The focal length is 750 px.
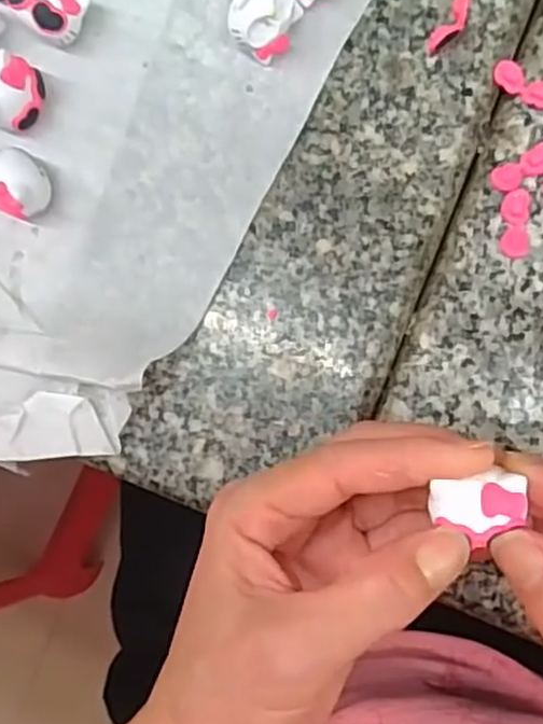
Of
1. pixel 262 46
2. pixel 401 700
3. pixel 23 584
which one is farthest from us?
pixel 23 584

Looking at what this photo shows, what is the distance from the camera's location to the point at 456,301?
0.281m

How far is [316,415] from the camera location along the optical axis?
283 millimetres

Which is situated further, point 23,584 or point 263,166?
point 23,584

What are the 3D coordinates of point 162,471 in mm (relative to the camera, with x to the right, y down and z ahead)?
(-42, 42, 292)

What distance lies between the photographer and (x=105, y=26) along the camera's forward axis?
11.72 inches

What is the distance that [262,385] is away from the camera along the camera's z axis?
0.941 ft

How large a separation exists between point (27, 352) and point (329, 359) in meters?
0.113

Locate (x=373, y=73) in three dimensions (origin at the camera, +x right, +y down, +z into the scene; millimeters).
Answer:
(38, -108, 284)

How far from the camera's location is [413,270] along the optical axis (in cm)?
27.9

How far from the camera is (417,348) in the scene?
282 mm

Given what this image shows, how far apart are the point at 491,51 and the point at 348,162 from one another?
66 millimetres

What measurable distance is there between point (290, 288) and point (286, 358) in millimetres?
27

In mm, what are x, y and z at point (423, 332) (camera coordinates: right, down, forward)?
(58, -11, 283)

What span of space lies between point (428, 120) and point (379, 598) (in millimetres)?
178

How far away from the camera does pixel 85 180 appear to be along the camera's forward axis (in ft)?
0.981

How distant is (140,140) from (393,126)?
9.7cm

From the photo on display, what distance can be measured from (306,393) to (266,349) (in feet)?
0.075

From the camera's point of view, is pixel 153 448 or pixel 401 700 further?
pixel 401 700

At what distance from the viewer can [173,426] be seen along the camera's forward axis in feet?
0.957

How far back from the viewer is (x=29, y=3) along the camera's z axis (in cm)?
28.0

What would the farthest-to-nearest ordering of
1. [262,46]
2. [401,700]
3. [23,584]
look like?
[23,584], [401,700], [262,46]

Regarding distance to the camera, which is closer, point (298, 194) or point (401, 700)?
point (298, 194)
